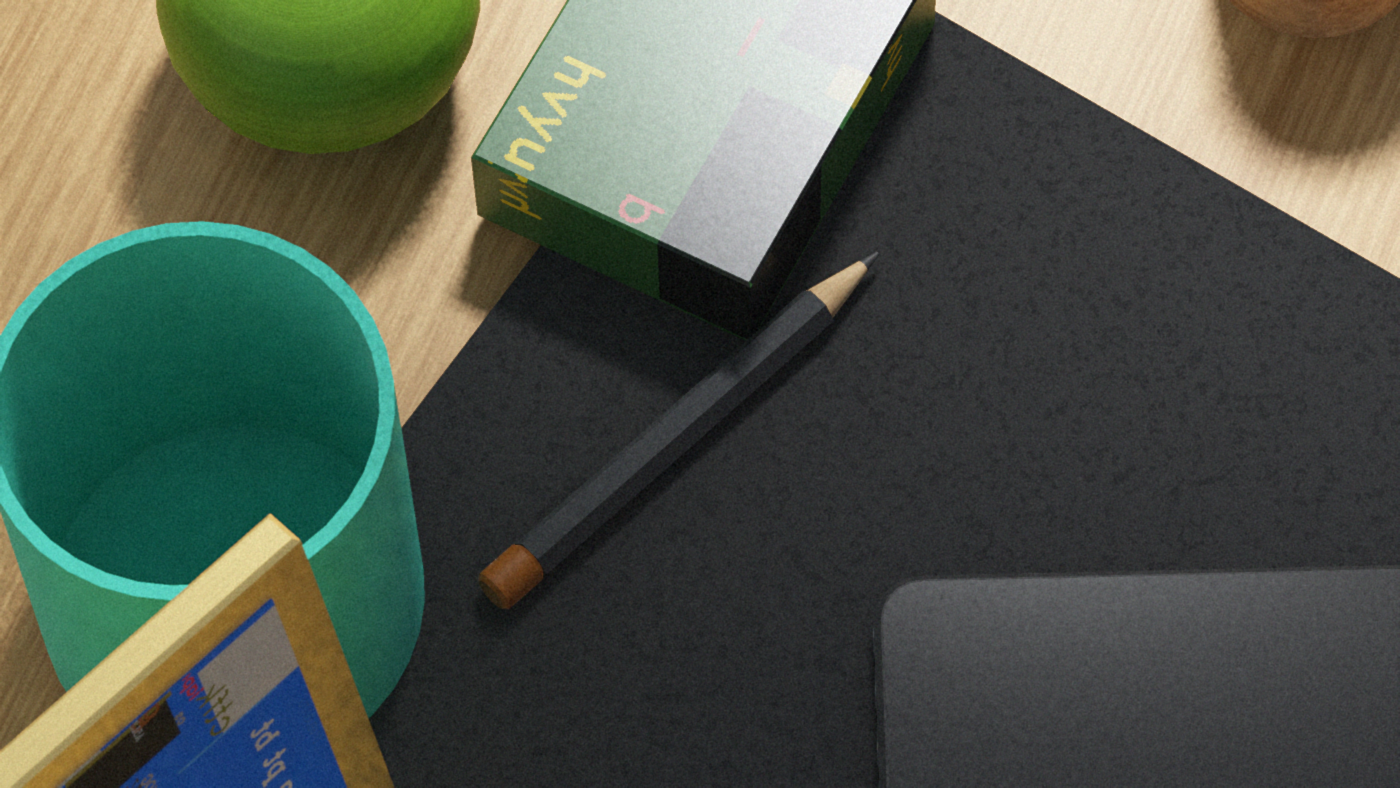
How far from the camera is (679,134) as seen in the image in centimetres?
110.9

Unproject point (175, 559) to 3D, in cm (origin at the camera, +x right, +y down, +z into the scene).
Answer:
(-11.2, 3.5, 109.6)

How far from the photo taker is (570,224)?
1.11m

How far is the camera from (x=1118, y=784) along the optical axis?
106.7 centimetres

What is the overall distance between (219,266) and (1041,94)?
8.18 inches

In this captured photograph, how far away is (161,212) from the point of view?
3.735ft

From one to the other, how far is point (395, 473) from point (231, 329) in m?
0.06

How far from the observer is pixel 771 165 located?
110.6 cm

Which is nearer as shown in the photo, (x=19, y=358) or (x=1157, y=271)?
(x=19, y=358)

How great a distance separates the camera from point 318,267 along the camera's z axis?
1022 millimetres

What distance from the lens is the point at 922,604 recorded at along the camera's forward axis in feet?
3.56

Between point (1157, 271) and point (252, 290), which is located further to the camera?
point (1157, 271)

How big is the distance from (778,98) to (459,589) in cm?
12.7

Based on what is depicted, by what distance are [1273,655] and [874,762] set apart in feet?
0.28

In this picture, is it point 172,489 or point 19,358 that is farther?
point 172,489

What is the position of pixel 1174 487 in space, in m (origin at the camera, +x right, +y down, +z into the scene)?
(0.102, 0.020, 1.104)

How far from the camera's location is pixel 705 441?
3.643 ft

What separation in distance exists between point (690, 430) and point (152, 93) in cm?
15.0

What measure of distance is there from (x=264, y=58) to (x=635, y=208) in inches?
3.36

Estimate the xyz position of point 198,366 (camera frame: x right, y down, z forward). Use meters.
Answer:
(-0.105, -0.006, 1.080)

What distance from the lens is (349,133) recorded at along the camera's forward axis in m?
1.11
